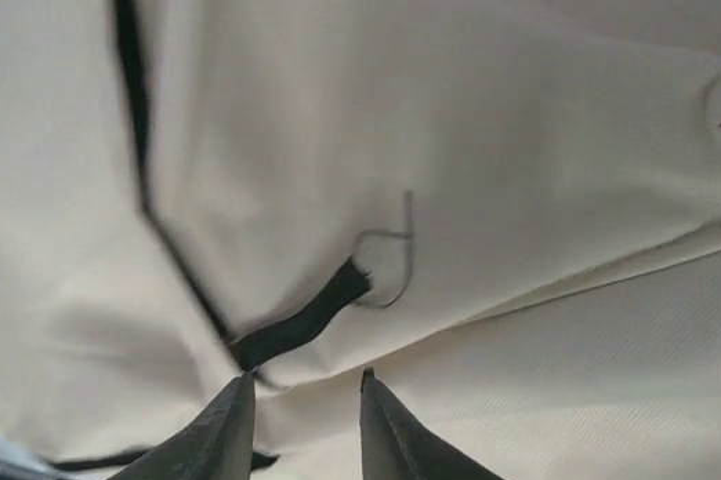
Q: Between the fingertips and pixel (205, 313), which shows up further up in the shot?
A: pixel (205, 313)
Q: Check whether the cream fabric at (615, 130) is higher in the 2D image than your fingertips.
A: yes
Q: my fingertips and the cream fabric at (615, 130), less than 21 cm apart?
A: yes
